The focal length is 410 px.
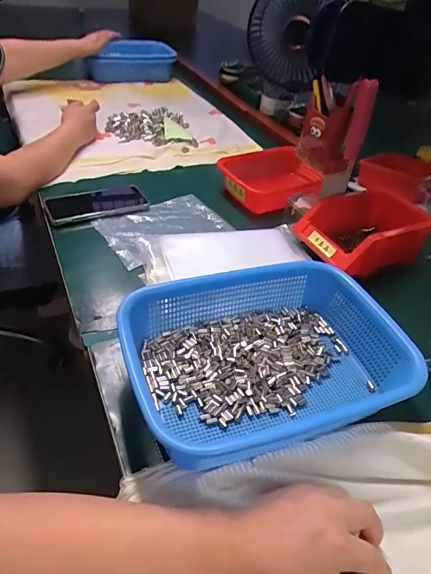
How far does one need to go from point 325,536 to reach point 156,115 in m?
0.964

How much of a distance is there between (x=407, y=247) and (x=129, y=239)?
42.8cm

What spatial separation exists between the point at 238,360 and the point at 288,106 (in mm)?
845

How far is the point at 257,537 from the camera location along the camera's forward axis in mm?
295

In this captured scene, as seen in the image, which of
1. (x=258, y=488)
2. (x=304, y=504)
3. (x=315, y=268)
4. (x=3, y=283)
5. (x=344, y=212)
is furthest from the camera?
(x=3, y=283)

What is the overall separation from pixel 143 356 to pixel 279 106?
86.9 cm

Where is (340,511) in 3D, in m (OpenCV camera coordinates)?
(0.098, 0.176, 0.317)

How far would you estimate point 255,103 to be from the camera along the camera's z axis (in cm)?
120.3

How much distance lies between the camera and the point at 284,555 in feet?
0.953

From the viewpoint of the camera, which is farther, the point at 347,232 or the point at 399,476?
the point at 347,232

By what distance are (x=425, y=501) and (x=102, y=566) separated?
0.939 feet

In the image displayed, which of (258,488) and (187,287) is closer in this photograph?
(258,488)

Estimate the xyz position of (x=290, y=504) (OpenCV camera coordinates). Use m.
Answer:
(0.058, 0.170, 0.316)

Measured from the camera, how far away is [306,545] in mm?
294

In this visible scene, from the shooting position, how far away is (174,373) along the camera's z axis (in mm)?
444

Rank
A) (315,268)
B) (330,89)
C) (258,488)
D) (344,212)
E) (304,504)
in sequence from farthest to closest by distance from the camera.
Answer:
(344,212) → (330,89) → (315,268) → (258,488) → (304,504)

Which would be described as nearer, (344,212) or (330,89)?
(330,89)

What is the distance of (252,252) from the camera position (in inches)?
25.48

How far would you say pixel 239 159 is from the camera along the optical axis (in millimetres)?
803

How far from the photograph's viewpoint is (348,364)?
0.485m

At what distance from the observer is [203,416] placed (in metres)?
0.405

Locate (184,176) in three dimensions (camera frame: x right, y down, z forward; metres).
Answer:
(-0.067, -0.244, 0.892)

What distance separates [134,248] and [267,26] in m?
0.396
